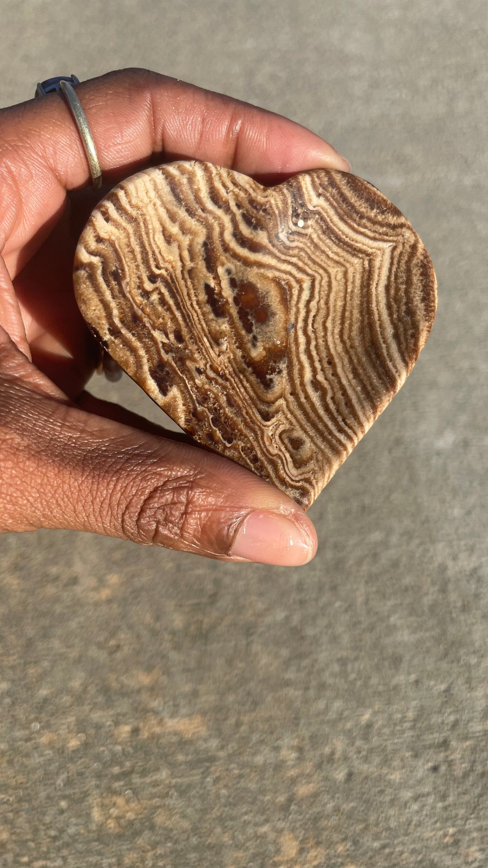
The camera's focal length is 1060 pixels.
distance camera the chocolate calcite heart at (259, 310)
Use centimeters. 19.3 centimeters, roughly.
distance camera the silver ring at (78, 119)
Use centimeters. 21.1 centimeters, roughly.
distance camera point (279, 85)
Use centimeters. 30.9 centimeters, roughly.
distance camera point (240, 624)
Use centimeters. 23.6 centimeters, roughly.
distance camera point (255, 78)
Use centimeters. 31.0 centimeters, roughly.
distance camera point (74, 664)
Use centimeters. 23.2 centimeters, roughly.
